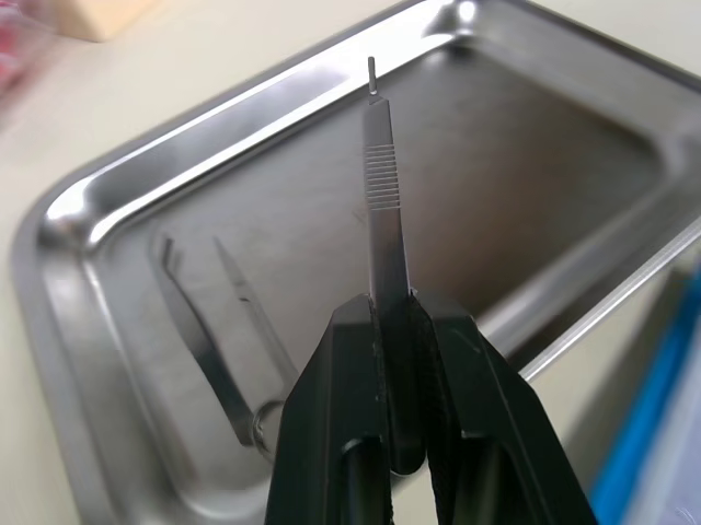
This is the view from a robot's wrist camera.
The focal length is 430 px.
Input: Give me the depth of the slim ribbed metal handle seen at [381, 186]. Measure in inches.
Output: It's about 4.5 inches away.
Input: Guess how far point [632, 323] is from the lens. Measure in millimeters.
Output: It's 165 millimeters away.
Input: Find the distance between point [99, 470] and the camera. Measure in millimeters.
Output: 145 millimeters.
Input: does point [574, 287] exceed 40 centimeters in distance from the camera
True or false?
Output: false
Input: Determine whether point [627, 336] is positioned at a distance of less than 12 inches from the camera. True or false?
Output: true
